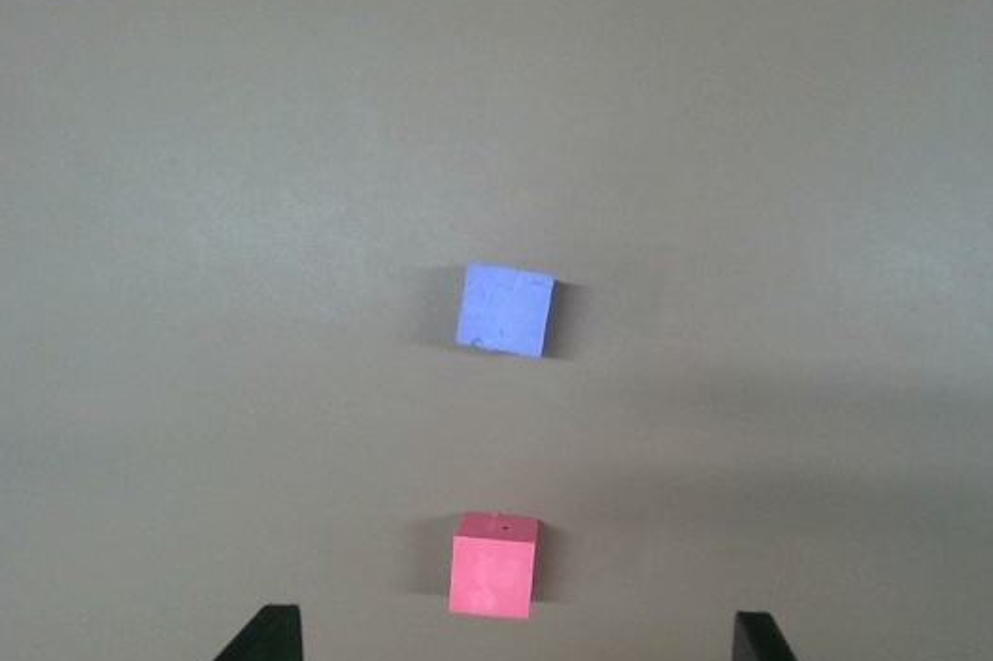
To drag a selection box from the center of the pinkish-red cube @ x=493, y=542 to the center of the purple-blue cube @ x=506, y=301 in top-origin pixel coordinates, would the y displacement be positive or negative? negative
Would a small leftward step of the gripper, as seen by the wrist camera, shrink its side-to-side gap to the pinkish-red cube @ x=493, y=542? yes
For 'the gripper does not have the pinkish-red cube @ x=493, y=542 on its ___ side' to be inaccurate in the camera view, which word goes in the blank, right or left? left
